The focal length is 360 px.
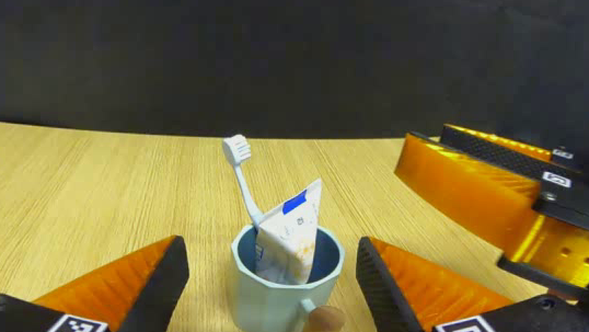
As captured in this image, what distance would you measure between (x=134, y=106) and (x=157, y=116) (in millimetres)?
46

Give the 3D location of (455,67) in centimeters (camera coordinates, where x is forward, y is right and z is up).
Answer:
(60.7, 31.9, 20.1)

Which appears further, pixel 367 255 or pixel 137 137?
pixel 137 137

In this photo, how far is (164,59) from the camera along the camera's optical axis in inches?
20.01

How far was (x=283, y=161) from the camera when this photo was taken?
588mm

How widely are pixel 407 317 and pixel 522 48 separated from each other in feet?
2.469

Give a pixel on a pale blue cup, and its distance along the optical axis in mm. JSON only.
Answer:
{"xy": [277, 307], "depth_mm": 238}

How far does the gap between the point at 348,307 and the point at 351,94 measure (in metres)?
0.417

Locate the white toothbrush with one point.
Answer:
(238,157)

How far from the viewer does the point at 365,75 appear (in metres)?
0.583

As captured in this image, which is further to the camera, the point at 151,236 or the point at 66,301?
the point at 151,236

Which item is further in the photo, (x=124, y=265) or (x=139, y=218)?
(x=139, y=218)

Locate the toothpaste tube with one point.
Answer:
(292, 230)

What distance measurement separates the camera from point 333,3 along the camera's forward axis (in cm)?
49.3

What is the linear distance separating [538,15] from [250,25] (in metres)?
0.611

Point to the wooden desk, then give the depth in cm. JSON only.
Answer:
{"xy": [60, 206], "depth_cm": 39.0}

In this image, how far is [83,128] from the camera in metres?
0.567

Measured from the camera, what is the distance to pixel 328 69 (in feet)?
1.869

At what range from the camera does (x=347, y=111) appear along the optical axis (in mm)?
630

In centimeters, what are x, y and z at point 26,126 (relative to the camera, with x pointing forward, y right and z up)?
(52.9, -51.0, 5.5)

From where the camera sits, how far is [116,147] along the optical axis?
0.541m
